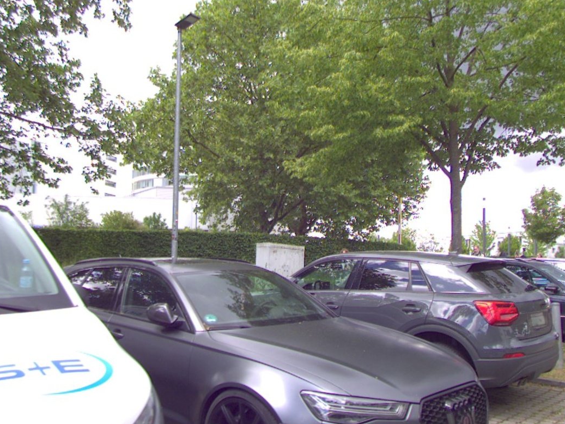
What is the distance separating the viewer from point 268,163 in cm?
2144

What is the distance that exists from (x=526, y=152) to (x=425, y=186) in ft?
84.0

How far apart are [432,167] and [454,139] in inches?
49.9

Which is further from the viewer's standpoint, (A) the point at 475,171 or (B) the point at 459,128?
(A) the point at 475,171

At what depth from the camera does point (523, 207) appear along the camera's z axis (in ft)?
106

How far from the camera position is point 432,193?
3511 cm

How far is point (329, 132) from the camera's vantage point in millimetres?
8440

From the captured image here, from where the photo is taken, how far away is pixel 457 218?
9.03 metres

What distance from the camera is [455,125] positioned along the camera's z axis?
9206 mm

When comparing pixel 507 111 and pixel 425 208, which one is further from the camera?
pixel 425 208

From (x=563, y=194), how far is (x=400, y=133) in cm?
2653

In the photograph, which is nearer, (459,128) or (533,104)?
(533,104)

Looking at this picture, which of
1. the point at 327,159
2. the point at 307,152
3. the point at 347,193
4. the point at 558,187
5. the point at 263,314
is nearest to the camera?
the point at 263,314

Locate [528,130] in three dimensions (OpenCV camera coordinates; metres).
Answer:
(4.02, -1.27, 9.55)

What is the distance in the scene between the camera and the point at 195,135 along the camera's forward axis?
2370 cm

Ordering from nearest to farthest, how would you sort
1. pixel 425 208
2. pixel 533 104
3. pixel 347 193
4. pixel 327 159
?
pixel 533 104 < pixel 327 159 < pixel 347 193 < pixel 425 208

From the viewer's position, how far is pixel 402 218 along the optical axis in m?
34.5

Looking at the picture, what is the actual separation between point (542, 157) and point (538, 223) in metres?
24.3

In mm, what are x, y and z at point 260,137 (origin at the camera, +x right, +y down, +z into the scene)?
(-870, -2634, 20254)

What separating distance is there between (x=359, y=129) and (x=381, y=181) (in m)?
13.1

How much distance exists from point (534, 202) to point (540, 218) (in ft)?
3.21

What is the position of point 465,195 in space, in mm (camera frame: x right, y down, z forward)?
(2906, -230, 9136)

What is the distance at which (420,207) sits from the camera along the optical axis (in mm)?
35225
